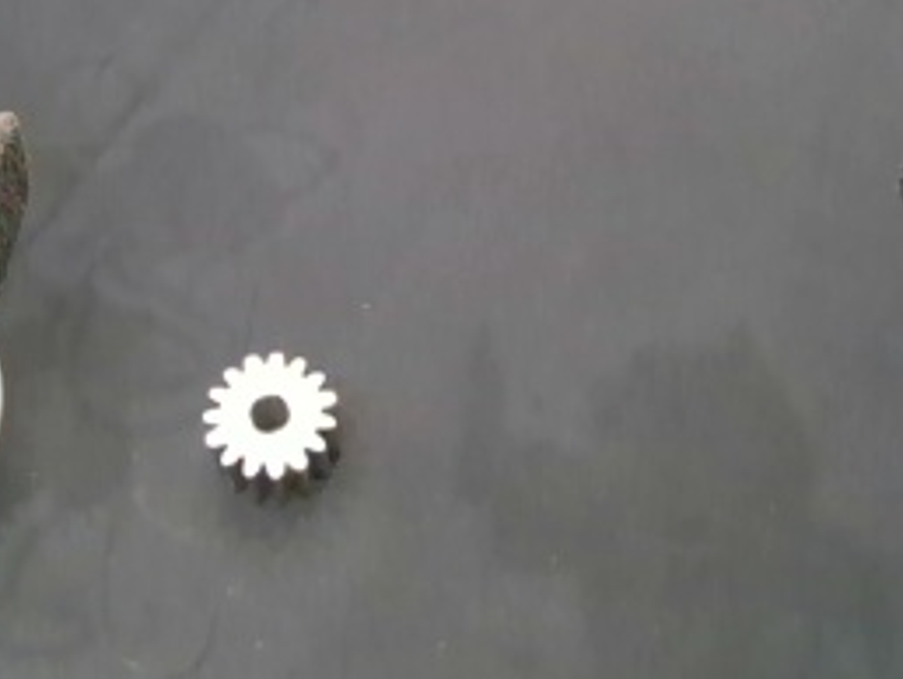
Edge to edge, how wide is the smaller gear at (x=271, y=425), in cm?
around 4.9 cm
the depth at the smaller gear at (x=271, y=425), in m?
around 0.453 m
